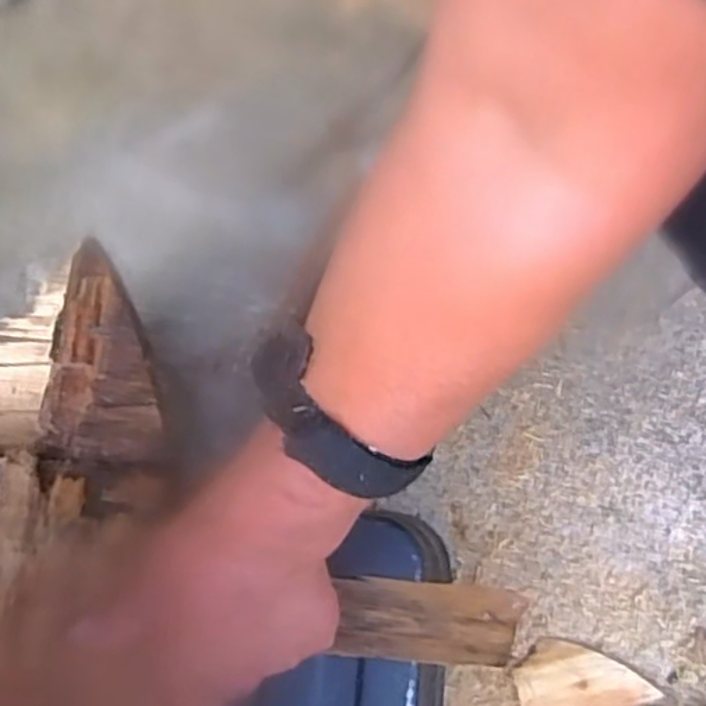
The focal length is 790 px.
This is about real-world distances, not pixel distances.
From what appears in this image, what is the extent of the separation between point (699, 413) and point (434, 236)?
1.087 feet

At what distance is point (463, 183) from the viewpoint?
0.225m

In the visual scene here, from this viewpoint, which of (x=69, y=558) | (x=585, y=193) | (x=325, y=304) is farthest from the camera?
(x=69, y=558)

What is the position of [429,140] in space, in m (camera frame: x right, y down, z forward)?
(0.023, -0.062, 0.232)

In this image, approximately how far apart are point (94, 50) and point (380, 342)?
0.488 m

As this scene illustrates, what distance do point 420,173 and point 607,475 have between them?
313 mm

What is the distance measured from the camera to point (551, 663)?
1.451ft

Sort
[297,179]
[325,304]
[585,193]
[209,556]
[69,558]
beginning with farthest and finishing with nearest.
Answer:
[297,179], [69,558], [209,556], [325,304], [585,193]

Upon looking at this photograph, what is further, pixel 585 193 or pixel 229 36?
pixel 229 36

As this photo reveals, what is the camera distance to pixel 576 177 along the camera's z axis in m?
0.204

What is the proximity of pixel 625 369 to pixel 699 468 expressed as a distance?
0.080 m

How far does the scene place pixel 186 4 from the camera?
2.113 feet

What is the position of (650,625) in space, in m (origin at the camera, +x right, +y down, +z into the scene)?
(0.180, 0.165, 0.448)

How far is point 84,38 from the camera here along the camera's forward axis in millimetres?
644

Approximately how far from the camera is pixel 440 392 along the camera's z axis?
0.870ft

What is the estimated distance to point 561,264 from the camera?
220mm

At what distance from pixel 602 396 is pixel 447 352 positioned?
0.934ft

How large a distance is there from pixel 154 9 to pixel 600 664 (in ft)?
1.869

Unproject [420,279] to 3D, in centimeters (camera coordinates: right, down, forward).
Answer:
(2.2, -2.2, 24.3)

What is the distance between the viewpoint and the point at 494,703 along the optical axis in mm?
447

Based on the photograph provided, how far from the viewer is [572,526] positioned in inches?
18.72

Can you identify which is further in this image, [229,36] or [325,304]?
[229,36]

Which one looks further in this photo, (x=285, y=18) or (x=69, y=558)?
(x=285, y=18)
